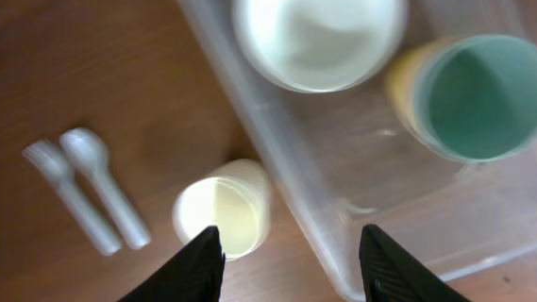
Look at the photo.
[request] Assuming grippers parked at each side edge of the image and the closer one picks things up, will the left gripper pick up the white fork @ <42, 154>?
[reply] Yes.
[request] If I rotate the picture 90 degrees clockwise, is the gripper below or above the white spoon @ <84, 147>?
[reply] Below.
